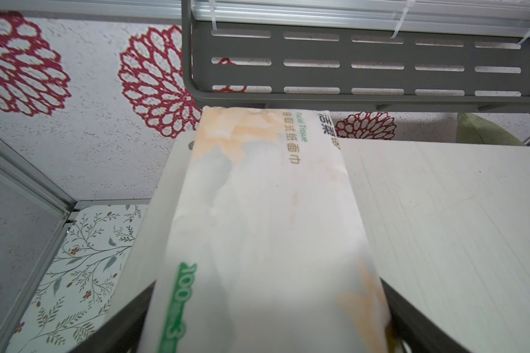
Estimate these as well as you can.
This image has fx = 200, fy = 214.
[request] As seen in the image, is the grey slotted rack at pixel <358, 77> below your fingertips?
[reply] no
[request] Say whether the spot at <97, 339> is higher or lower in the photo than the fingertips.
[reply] lower
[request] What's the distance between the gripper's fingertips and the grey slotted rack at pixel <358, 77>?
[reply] 245 millimetres
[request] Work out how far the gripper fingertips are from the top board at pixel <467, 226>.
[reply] 151 millimetres
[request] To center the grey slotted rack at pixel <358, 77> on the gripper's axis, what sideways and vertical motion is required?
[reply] right 105 millimetres and up 73 millimetres
